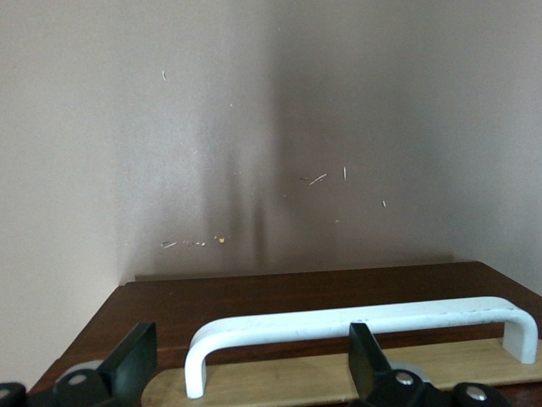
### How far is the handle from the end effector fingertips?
0.023 m.

